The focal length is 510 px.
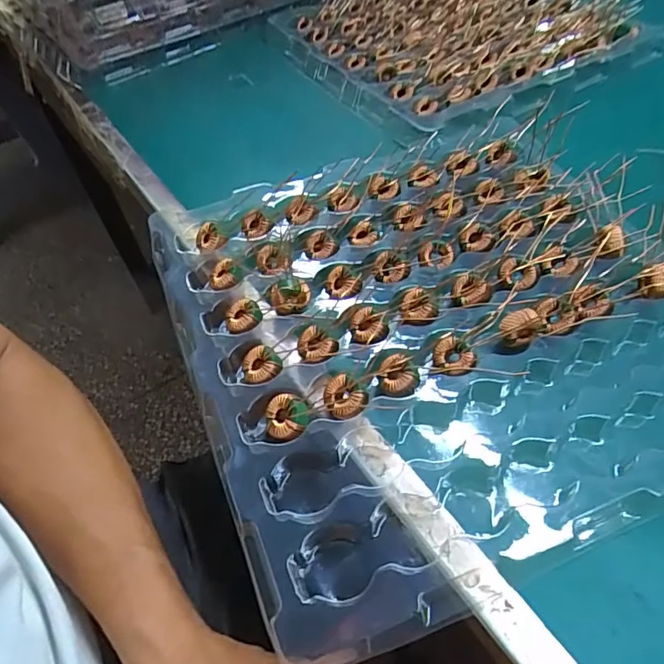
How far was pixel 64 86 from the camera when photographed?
52.5 cm

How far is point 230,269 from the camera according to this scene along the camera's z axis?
0.32 metres

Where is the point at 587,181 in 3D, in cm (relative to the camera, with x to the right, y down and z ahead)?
(16.6, -9.8, 34.0)

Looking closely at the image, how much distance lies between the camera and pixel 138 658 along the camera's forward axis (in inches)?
9.60

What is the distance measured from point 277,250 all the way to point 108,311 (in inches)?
44.77

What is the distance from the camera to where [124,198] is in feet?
3.37

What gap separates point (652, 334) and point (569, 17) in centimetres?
39.8

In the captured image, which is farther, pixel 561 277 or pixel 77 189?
pixel 77 189

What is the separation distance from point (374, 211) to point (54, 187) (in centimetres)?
146.9

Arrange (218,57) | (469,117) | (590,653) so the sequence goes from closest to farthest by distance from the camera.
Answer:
(590,653) < (469,117) < (218,57)

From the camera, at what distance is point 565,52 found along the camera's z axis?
0.48 meters

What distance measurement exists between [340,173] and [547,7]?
1.157ft

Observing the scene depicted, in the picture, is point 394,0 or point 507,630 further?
point 394,0

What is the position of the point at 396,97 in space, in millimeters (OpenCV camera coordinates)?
(57, -207, 462)

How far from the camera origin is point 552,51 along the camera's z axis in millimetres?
483

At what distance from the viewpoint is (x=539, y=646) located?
0.20 meters

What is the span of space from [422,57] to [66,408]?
0.43 metres

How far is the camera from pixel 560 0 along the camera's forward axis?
542 mm

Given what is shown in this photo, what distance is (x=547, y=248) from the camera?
31.7cm

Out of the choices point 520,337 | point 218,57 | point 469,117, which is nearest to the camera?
point 520,337

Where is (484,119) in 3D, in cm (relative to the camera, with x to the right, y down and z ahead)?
(12.0, -16.7, 41.4)

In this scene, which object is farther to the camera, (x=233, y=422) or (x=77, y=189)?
(x=77, y=189)

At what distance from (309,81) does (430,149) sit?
200 mm
